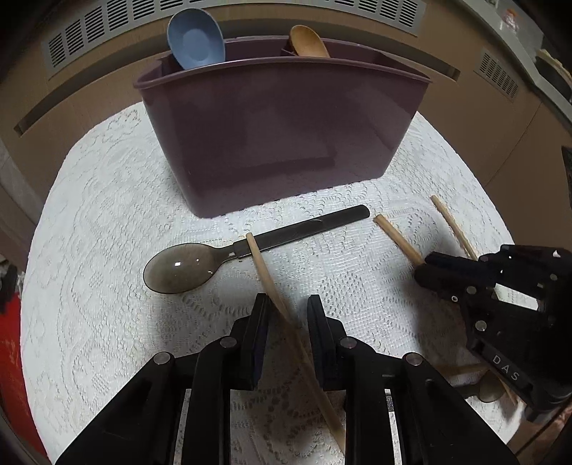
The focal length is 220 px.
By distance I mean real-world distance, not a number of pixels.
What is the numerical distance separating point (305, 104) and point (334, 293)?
4.35 inches

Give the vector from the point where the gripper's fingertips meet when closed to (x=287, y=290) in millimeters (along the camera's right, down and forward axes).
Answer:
(1, -5, 0)

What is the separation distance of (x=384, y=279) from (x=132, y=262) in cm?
17.8

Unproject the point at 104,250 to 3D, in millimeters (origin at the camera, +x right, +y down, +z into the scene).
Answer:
(-146, 7, 132)

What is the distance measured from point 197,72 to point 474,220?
270mm

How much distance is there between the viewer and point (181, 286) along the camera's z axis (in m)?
0.120

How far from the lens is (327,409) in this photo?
0.097 m

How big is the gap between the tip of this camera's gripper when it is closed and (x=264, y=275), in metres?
0.020

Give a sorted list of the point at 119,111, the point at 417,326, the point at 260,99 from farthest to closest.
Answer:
the point at 119,111
the point at 417,326
the point at 260,99

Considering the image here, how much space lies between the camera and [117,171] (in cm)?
17.3

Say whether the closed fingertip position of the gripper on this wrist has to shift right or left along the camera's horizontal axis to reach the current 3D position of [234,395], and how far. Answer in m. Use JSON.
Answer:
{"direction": "left", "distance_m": 0.029}

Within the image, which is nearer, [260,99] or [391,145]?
[260,99]

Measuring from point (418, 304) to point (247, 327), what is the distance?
117 mm

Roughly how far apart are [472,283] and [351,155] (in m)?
0.120

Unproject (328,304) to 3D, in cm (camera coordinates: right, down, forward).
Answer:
(2.5, 3.8, 12.8)

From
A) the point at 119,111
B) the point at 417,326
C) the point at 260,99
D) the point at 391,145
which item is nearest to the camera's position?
the point at 260,99

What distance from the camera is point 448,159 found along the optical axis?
0.734 ft

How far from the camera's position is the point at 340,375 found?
0.066 meters

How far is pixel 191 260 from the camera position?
12.3 cm

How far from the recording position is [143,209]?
5.98 inches

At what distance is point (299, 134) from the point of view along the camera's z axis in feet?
0.379

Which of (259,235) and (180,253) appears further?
(259,235)

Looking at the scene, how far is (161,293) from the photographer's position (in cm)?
11.7

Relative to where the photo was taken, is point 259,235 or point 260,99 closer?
point 260,99

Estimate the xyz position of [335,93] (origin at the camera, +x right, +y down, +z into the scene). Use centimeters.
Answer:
(2.6, -7.9, 9.6)

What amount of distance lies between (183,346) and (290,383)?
6.5cm

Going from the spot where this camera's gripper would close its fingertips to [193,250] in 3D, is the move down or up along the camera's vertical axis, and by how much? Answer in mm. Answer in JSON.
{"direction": "up", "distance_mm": 29}
